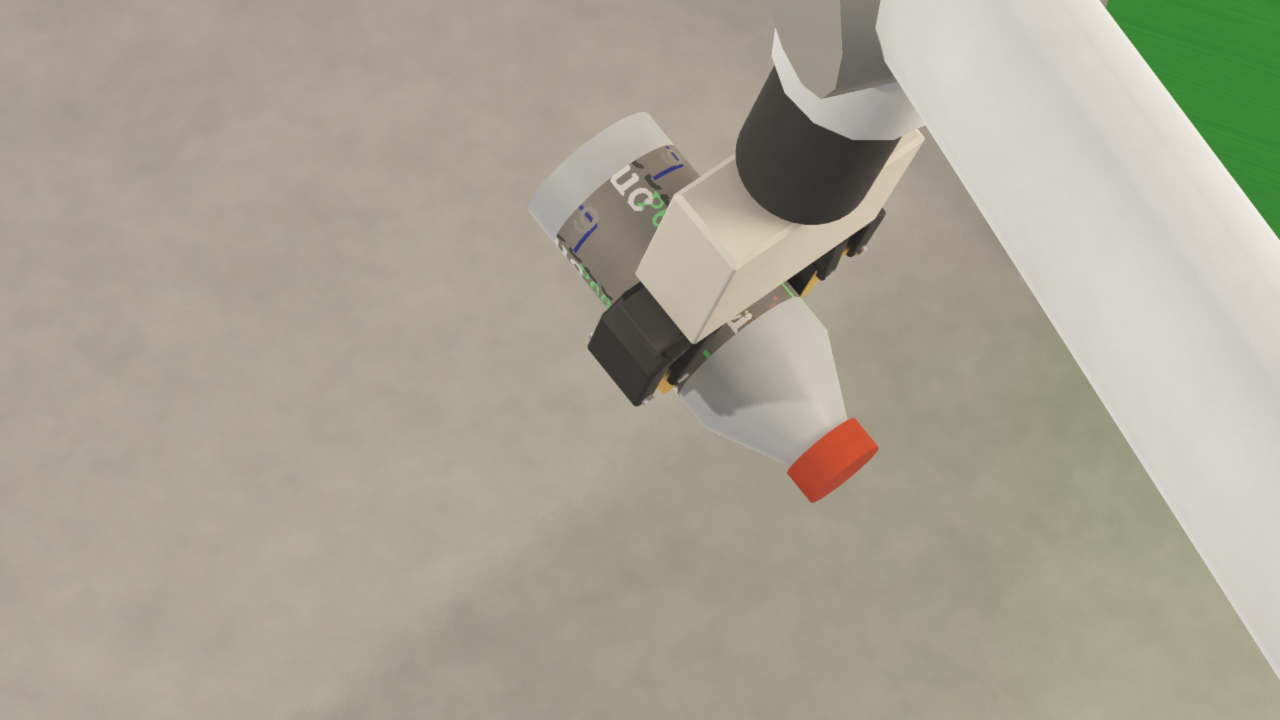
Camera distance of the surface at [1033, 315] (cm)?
261.4 cm.
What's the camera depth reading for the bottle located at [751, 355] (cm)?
116.9 cm.
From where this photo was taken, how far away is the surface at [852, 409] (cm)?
254.9 cm.
